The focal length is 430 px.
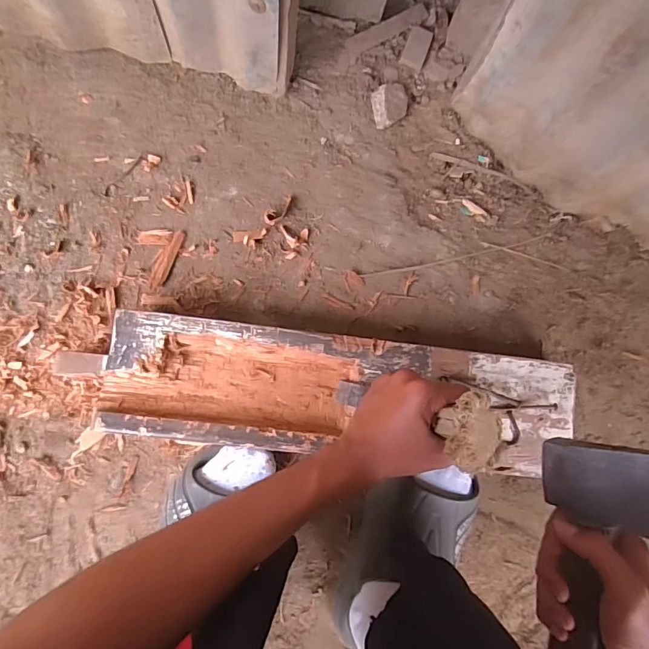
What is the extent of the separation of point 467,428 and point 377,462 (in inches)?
3.20

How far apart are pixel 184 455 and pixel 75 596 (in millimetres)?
282

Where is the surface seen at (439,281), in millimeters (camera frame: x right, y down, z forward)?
(152, -56, 568)

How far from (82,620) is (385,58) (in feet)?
2.17

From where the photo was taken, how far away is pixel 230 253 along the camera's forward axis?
53.8 cm

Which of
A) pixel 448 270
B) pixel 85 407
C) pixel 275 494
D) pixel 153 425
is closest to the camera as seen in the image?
pixel 275 494

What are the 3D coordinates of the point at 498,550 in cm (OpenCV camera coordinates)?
(22.5, 29.2, 55.4)

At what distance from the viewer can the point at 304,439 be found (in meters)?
0.48

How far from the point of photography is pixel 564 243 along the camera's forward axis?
60.7 centimetres

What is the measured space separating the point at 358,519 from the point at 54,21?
0.67 metres

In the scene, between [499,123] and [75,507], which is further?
[499,123]

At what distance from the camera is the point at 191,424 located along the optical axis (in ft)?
1.53

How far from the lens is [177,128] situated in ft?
1.77

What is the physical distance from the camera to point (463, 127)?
59.9cm

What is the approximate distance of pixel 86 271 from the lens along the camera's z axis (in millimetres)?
519

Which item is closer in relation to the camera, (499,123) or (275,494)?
(275,494)

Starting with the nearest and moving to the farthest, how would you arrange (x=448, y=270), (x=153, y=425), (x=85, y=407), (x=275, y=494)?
(x=275, y=494) → (x=153, y=425) → (x=85, y=407) → (x=448, y=270)

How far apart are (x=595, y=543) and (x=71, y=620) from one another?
348 mm

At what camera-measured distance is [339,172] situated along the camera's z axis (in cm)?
56.0

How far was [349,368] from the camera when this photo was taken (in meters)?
0.51

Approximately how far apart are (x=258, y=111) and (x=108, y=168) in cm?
20.1

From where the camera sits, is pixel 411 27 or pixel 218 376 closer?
pixel 218 376

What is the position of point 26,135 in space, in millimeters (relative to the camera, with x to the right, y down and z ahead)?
(-356, -226, 514)
